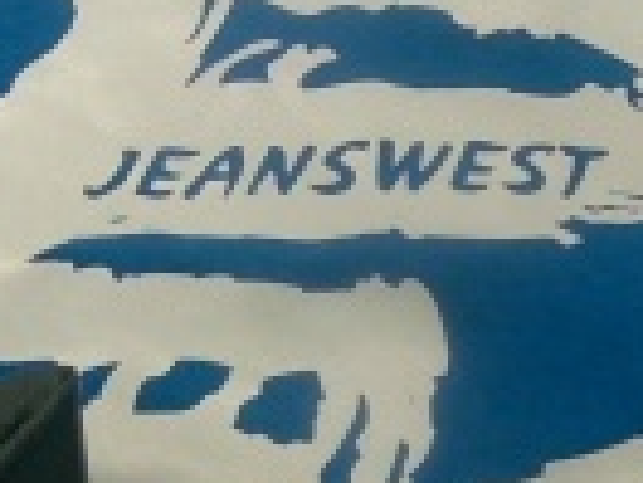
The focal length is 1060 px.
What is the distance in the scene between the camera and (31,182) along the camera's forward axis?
10.8 cm

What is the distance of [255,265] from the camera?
0.101 meters

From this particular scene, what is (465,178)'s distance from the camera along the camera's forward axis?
4.14 inches

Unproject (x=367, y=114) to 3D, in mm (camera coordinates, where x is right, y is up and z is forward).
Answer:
(5, 13, 115)

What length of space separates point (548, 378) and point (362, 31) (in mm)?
55

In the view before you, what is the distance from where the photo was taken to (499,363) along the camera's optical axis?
0.095 m

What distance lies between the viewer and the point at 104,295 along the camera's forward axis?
10.1 cm

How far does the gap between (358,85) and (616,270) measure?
0.132ft

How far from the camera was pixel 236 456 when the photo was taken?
0.092 meters

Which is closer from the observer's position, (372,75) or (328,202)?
(328,202)

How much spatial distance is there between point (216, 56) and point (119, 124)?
0.047ft

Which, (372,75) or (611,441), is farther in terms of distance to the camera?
(372,75)

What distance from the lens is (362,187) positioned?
10.5cm

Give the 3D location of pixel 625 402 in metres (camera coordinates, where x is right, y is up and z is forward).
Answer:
(0.027, -0.014, 0.092)

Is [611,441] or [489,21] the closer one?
[611,441]

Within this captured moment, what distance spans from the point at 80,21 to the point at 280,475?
59 mm

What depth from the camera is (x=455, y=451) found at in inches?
3.59

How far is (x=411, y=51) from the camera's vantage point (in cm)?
12.9

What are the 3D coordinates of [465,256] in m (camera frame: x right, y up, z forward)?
(0.014, -0.001, 0.100)

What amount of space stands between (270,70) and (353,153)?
0.021 meters
